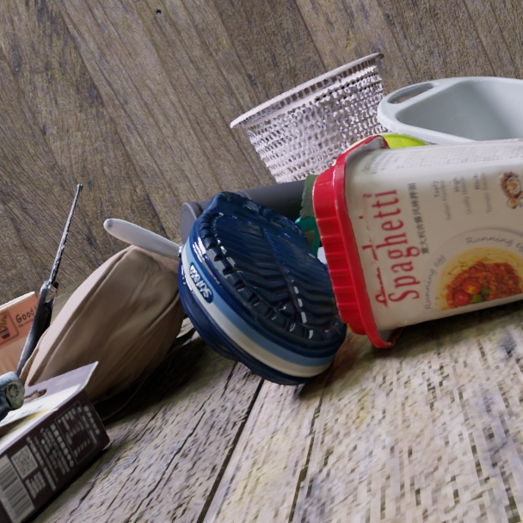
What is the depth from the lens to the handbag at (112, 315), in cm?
66.7
